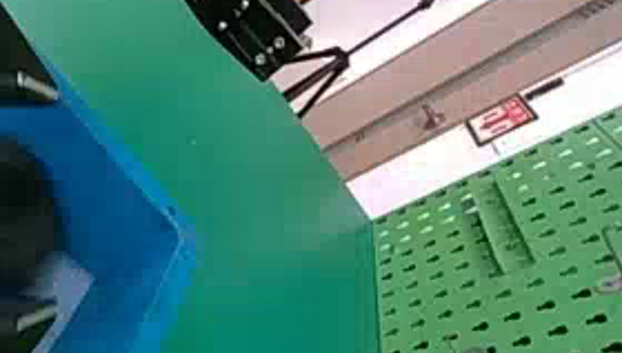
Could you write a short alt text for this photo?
A tilted view of a green work surface with a blue bin on one side and a green perforated panel on the other.
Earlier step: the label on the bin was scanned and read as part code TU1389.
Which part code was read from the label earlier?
TU1389
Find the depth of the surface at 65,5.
0.531 meters
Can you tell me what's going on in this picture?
A wrist or gripper camera looks at a tilted scene with a smooth green surface, part of a blue bin, a green pegboard-like panel, some black equipment and a pale wall with a red and white sign.
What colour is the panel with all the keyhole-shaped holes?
Green
